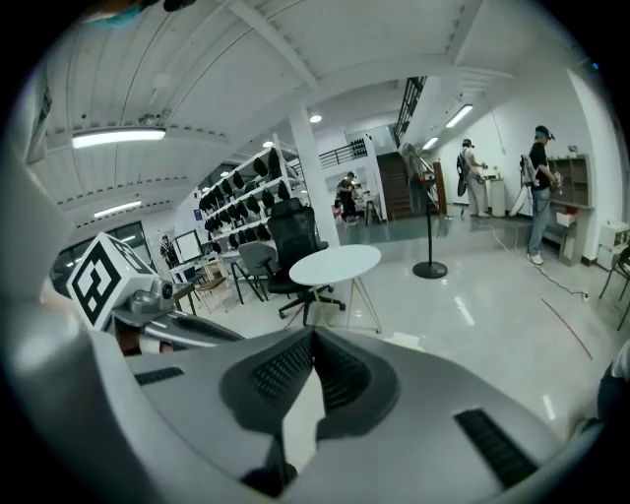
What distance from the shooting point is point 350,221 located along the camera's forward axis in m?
4.062

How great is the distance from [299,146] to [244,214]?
4.095 ft

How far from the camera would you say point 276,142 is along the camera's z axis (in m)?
1.453

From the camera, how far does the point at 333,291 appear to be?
1.689 metres

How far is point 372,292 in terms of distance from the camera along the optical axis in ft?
4.828

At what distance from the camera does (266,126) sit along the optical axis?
191.6 centimetres

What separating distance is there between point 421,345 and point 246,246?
67.16 inches

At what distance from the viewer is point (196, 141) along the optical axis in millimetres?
1648

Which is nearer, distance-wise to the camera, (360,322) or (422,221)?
(360,322)

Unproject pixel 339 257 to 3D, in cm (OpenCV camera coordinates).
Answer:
(12.3, 2.8, 82.9)

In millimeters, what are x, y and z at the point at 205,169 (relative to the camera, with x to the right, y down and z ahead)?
(-2592, -1918, 2691)

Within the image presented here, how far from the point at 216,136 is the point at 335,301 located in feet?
10.667

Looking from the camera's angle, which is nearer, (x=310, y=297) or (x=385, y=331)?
(x=385, y=331)

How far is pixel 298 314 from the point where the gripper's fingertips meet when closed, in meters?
1.453

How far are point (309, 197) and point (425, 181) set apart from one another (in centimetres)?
144.8

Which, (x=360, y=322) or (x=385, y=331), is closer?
(x=385, y=331)

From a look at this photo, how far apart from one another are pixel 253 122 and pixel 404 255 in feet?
10.511

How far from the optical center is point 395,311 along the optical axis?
1.133 metres

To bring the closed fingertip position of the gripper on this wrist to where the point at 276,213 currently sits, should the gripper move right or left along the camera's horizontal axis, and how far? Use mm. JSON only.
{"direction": "left", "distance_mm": 413}

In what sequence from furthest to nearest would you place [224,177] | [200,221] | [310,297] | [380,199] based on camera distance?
[200,221]
[380,199]
[224,177]
[310,297]

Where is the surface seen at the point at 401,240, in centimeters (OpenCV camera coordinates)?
(117.7, -16.6, 192.0)

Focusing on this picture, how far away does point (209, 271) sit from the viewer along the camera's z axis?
2.292 meters

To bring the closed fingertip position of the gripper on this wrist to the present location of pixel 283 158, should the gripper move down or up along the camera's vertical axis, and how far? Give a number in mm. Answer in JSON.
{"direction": "up", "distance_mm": 1141}

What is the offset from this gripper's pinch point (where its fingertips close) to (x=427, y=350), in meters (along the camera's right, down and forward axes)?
(0.704, 0.569, 0.599)

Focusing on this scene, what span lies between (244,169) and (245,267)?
4.440 ft

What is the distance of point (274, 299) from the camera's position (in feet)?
5.967

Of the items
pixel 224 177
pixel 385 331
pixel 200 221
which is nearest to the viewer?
pixel 385 331
